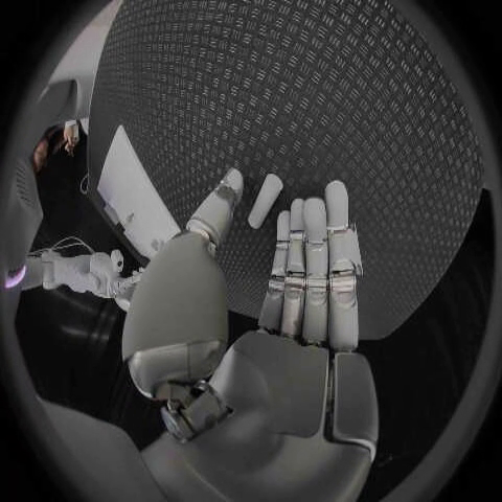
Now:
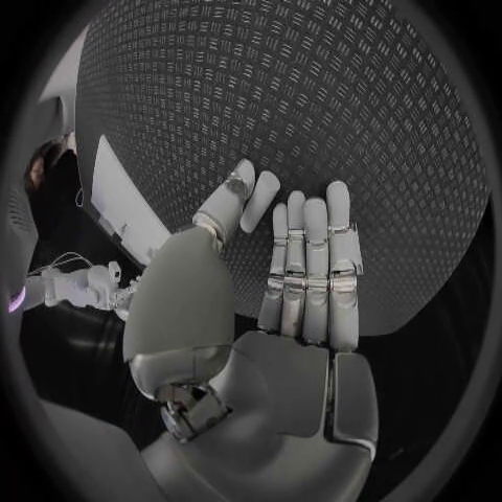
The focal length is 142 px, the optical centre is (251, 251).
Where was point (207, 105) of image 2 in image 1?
[222, 99]
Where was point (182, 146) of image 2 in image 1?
[196, 135]
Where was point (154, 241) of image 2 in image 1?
[160, 232]
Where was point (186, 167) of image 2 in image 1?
[198, 155]
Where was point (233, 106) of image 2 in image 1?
[245, 102]
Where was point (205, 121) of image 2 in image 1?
[219, 114]
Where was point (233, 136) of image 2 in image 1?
[244, 128]
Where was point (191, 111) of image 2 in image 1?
[207, 104]
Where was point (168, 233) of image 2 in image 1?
[174, 222]
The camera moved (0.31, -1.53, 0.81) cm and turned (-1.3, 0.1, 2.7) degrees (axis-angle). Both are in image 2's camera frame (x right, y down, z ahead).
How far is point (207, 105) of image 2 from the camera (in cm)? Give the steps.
Same point in image 1: (222, 99)
Lens distortion: too large to triangulate
Estimated depth ≈ 7.8 cm
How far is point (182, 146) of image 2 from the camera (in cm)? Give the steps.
Same point in image 1: (196, 135)
Lens distortion: too large to triangulate
Estimated depth ≈ 10.6 cm
